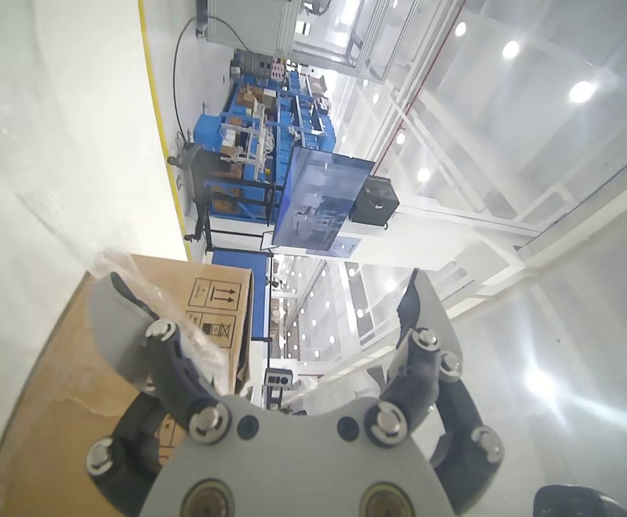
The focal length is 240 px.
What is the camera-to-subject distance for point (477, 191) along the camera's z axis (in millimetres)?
4440

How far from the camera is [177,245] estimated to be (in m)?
0.49

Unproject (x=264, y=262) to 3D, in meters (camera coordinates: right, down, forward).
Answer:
(-0.581, -0.008, 3.913)

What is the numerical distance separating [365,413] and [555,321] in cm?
570.4

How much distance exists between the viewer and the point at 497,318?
4.48 m

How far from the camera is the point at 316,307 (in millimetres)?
6971

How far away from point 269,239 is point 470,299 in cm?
430.5

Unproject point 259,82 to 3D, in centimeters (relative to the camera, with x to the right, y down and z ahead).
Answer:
(-81.3, -364.3, 459.3)

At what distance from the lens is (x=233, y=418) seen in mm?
61

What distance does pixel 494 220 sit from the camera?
13.900 feet

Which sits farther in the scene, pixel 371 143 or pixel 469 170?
pixel 371 143

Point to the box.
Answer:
[64,371]

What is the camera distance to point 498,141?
159.96 inches

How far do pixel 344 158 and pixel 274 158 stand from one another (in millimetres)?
1578

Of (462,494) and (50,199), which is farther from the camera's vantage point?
(50,199)

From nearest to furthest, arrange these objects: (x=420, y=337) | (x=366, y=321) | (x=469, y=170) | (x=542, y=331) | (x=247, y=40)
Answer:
(x=420, y=337) → (x=247, y=40) → (x=542, y=331) → (x=469, y=170) → (x=366, y=321)

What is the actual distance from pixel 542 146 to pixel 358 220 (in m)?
3.37

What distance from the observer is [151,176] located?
0.32 m
